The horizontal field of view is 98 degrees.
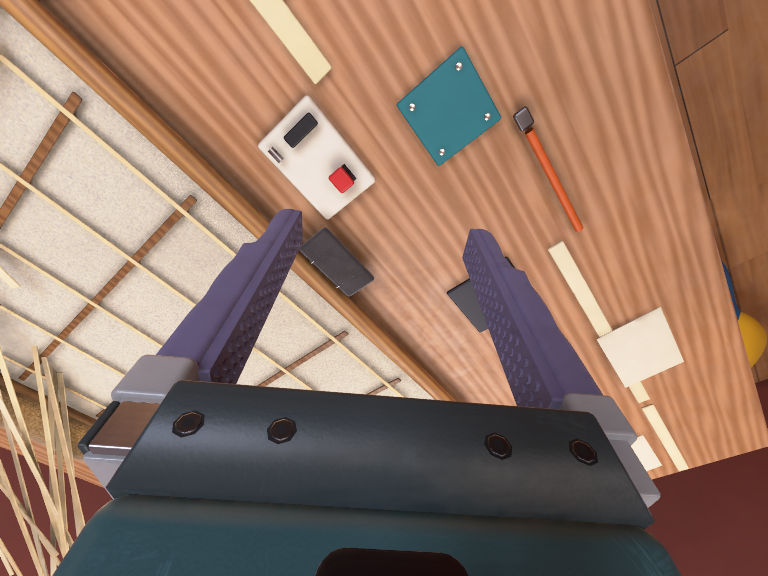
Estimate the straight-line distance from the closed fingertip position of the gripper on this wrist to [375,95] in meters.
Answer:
0.34

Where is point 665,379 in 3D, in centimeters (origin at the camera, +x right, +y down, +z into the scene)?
(60.7, 19.7, 72.2)

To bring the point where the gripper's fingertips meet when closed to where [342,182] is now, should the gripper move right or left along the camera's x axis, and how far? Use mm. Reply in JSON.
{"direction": "left", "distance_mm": 58}

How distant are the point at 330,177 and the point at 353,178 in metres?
0.03

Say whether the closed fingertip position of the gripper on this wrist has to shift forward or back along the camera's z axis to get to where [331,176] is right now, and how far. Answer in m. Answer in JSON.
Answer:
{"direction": "forward", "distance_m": 0.296}

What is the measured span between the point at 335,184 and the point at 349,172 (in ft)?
0.09

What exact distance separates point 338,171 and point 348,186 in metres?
0.02

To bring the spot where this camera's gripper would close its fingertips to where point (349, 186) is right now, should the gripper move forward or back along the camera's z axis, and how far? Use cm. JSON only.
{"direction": "forward", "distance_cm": 30.3}

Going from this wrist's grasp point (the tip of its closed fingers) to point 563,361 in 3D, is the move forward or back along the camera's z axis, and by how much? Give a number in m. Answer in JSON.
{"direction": "back", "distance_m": 0.075}

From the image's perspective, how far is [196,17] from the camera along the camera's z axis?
0.39 m

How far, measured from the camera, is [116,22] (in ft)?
1.29

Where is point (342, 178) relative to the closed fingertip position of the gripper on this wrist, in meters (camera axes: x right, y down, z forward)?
(-0.058, -0.125, 0.296)

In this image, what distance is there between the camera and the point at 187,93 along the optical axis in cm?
43.2

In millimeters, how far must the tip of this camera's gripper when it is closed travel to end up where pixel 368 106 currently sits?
344

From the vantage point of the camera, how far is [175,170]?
46.9 cm

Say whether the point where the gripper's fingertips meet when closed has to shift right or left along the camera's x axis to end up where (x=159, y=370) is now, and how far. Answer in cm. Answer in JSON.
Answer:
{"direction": "left", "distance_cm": 4.9}

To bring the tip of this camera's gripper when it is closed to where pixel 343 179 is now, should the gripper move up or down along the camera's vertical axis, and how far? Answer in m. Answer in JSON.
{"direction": "up", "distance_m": 0.124}

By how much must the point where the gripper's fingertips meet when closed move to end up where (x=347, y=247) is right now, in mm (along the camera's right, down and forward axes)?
(-61, -41, 388)

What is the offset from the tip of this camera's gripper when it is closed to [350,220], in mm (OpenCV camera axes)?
(-53, -80, 361)

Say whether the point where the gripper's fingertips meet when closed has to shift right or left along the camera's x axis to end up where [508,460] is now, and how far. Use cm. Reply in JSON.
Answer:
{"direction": "right", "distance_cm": 2.0}
